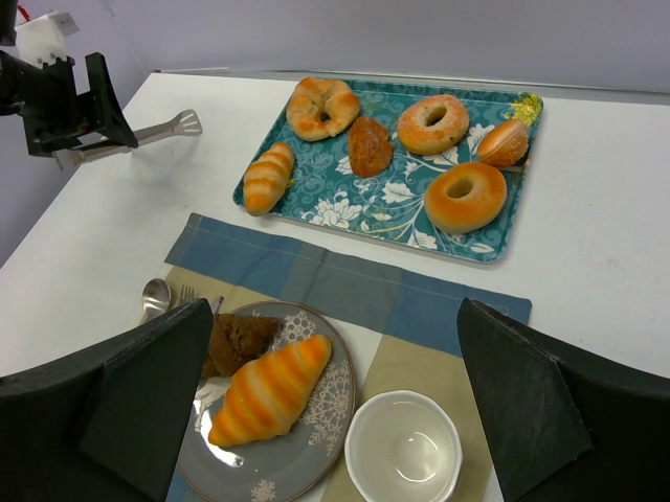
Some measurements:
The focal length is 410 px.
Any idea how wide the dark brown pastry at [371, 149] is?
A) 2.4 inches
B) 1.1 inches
A) 2.4 inches
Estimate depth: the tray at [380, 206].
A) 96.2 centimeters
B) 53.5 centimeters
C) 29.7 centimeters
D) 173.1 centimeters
B) 53.5 centimeters
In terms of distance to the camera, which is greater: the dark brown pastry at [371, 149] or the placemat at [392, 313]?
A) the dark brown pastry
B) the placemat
A) the dark brown pastry
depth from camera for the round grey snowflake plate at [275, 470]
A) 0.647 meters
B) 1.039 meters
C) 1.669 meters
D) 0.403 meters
D) 0.403 meters
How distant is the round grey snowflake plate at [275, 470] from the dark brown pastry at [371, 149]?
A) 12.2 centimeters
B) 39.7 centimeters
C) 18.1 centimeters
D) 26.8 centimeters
B) 39.7 centimeters
